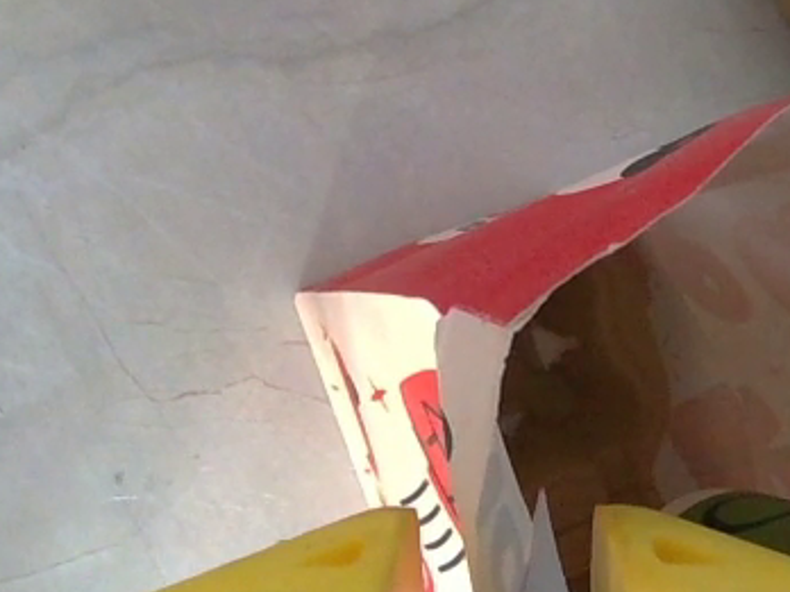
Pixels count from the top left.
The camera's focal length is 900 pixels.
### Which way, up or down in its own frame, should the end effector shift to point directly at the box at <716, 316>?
down

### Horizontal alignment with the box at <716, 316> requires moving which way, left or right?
right

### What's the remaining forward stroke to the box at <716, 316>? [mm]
185

